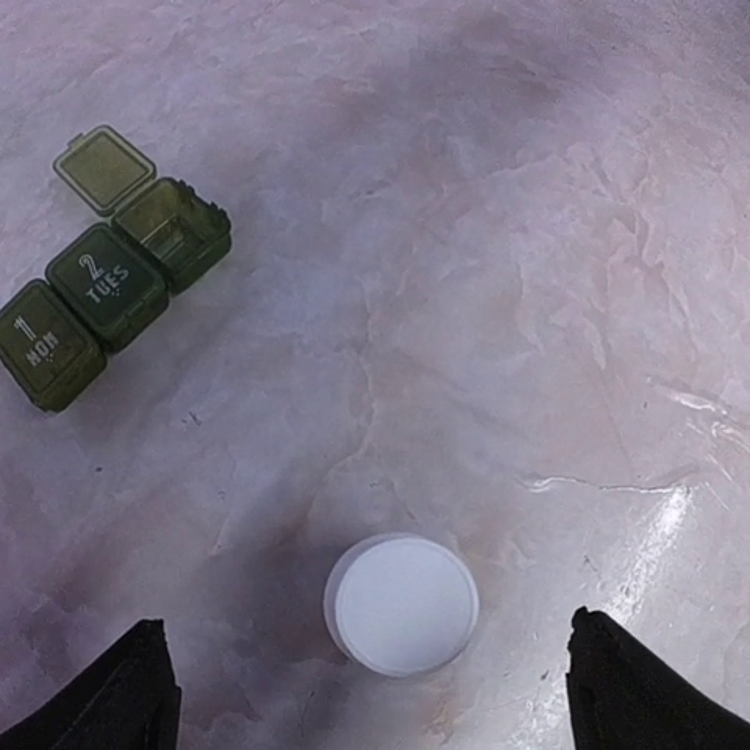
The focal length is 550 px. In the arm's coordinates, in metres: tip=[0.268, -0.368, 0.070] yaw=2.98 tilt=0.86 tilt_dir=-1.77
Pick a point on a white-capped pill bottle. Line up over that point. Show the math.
White-capped pill bottle: pixel (400, 605)
Going straight down, the gripper lands at: (370, 647)
Gap right in the image ≈ 0.006 m
Gap up in the image ≈ 0.008 m
Image right, in the arm's axes = (cos(yaw), sin(yaw)) = (cos(2.98), sin(2.98)) = (-0.987, 0.161)
Image up, in the arm's axes = (-sin(yaw), cos(yaw)) = (-0.161, -0.987)
Move = gap right × image right + gap up × image up = 0.006 × (-0.987, 0.161) + 0.008 × (-0.161, -0.987) = (-0.007, -0.007) m
Target = tip + move = (0.268, -0.368) + (-0.007, -0.007) = (0.261, -0.375) m
Distance to move = √((-0.007)² + (-0.007)²) = 0.010 m
Lined up before moving (within 0.02 m)? 0.010 < 0.02, so yes
